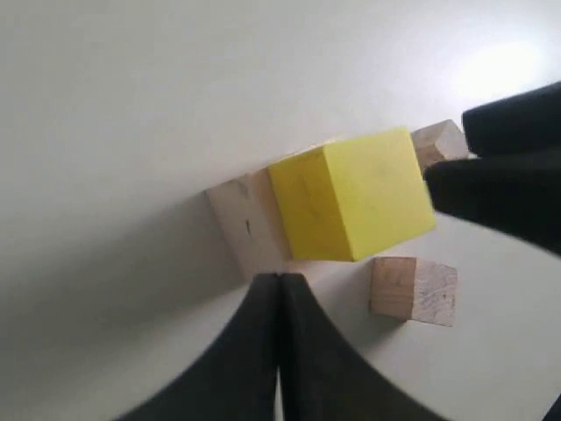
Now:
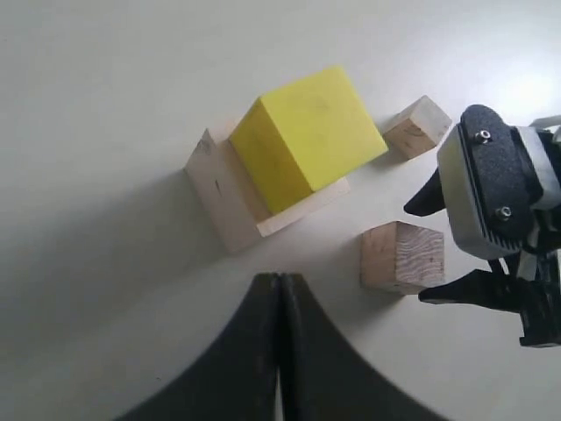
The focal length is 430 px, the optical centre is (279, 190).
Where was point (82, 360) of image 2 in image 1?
[99, 401]
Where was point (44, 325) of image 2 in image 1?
[59, 368]
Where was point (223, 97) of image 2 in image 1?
[247, 110]
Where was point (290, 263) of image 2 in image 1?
hidden
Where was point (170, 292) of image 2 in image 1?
[188, 326]
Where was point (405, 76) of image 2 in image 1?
[427, 89]
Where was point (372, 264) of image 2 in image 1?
[385, 295]
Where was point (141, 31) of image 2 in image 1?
[162, 29]
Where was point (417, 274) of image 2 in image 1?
[431, 311]
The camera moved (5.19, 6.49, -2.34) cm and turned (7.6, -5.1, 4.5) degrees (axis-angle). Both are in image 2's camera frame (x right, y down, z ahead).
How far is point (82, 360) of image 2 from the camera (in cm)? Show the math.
Same point in image 1: (99, 401)
Lens distortion: small
With the camera's turn undone = (99, 401) rotated by (-7.6, 5.1, -4.5) degrees = (150, 482)
Disparity in y = 482 - 360 = 122 px
Pixels from centre = 482 - 190 = 292 px
Depth = (focal length * move down - pixels from centre * move ahead) / disparity = (430 * 6.49 - 292 * (-2.34)) / 122 = (2790.7 - (-683.28)) / 122 = 3473.98 / 122 = 28.5 cm
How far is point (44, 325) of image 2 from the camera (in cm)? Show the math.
Same point in image 1: (59, 368)
Lens distortion: small
With the camera's turn undone = (59, 368) rotated by (-7.6, 5.1, -4.5) degrees = (109, 446)
Disparity in y = 446 - 325 = 121 px
Pixels from centre = 446 - 190 = 256 px
Depth = (focal length * move down - pixels from centre * move ahead) / disparity = (430 * 6.49 - 256 * (-2.34)) / 121 = (2790.7 - (-599.04)) / 121 = 3389.74 / 121 = 28.0 cm
